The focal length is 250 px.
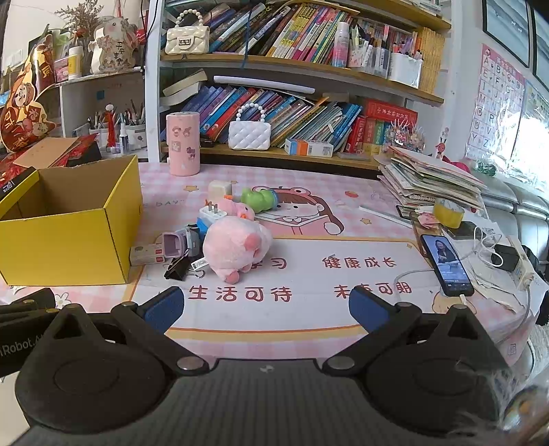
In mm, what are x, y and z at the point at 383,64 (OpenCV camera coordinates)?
(359, -493, 596)

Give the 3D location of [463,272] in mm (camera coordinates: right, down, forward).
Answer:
(380, 86, 376)

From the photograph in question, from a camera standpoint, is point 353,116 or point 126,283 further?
point 353,116

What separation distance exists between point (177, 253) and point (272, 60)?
0.591 meters

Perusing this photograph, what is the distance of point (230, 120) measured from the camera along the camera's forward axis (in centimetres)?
76.4

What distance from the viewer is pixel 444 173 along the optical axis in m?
0.556

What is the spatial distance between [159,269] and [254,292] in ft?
0.475

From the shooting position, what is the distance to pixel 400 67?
59.0 centimetres

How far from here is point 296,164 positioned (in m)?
0.790

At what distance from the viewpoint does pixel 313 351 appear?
0.267 metres

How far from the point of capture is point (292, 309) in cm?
31.9

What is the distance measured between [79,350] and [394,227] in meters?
0.592

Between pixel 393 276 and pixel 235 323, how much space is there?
0.270 m

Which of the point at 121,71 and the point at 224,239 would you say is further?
the point at 121,71

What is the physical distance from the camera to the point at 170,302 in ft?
0.357

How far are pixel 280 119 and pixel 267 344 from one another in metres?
0.691

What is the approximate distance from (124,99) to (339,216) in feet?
3.229

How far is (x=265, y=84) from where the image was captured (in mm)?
694

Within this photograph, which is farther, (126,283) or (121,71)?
(121,71)

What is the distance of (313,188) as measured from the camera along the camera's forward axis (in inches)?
26.04

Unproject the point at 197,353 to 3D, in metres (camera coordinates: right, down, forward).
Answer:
(-0.074, 0.138, 0.251)

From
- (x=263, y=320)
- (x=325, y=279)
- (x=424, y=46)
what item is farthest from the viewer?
(x=424, y=46)

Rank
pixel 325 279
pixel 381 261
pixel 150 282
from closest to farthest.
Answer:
1. pixel 150 282
2. pixel 325 279
3. pixel 381 261
